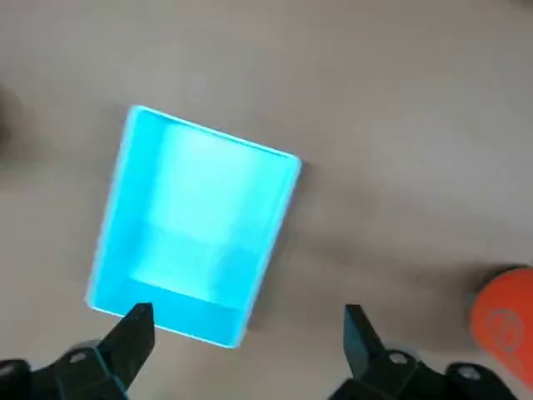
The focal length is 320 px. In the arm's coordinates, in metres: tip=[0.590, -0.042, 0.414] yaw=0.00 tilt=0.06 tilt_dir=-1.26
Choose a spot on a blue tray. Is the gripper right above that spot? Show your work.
Blue tray: at (201, 195)
Where the gripper would land: (262, 190)
Gap right in the image: about -0.108 m
Gap up in the image: about -0.007 m
Image right, in the arm's axes = (cos(yaw), sin(yaw)) = (cos(0.00), sin(0.00)) = (1.000, 0.000)
Image up, in the arm's axes = (-sin(yaw), cos(yaw)) = (0.000, 1.000)
Move = gap right * image right + gap up * image up = -0.108 * (1.000, 0.000) + (-0.007) * (0.000, 1.000) = (-0.108, -0.007) m
New position = tip + move = (0.590, -0.042) + (-0.108, -0.007) = (0.482, -0.049) m
Distance to move = sqrt((-0.108)^2 + (-0.007)^2) = 0.108 m
Lined up (within 0.02 m)? 0.108 >= 0.02, so no
